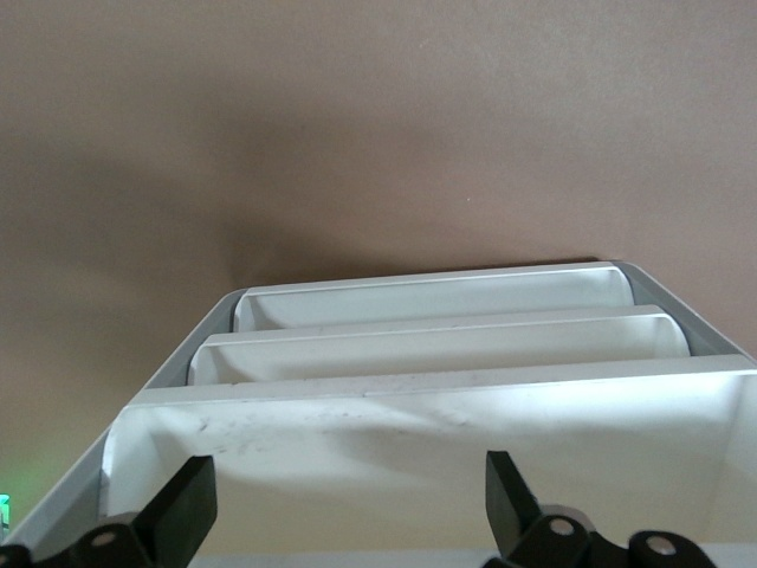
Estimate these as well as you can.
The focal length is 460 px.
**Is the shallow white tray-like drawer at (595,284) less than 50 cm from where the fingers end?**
yes

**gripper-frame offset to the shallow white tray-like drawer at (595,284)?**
right 14.7 cm, then up 5.4 cm, then forward 13.4 cm

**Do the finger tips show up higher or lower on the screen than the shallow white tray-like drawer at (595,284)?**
lower

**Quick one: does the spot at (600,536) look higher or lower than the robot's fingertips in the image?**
lower

